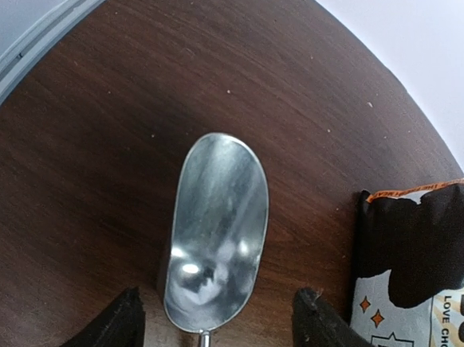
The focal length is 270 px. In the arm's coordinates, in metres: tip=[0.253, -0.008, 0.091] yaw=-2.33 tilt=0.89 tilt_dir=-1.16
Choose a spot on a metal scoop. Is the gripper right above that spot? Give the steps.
Metal scoop: at (210, 269)
Where the gripper would land: (175, 289)
Gap right in the picture ≈ 0.022 m
Gap up in the picture ≈ 0.011 m
Picture right, in the arm's axes = (cos(yaw), sin(yaw)) = (cos(-2.33), sin(-2.33)) = (-0.688, -0.725)
Picture up, in the arm's axes = (-sin(yaw), cos(yaw)) = (0.725, -0.688)
Move = gap right · picture right + gap up · picture up = 0.022 · (-0.688, -0.725) + 0.011 · (0.725, -0.688) = (-0.007, -0.024) m
Goal = tip + move = (0.253, -0.008) + (-0.007, -0.024) = (0.246, -0.032) m
Distance to move = √((-0.007)² + (-0.024)²) = 0.025 m
Lined up (within 0.02 m)? 0.025 ≥ 0.02, so no
